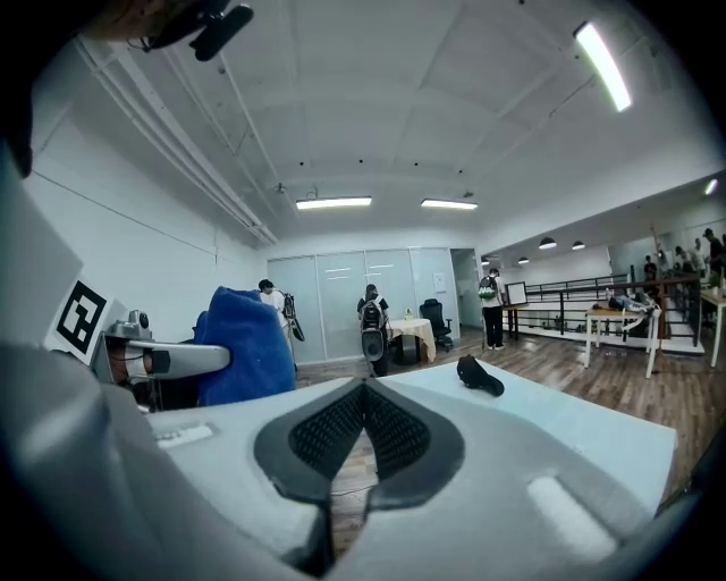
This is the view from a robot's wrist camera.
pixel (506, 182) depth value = 295.3 centimetres
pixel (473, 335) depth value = 394.7 centimetres
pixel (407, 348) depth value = 367.3 centimetres
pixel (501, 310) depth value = 274.1 centimetres
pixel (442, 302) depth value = 400.5 centimetres
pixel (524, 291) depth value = 275.2 centimetres
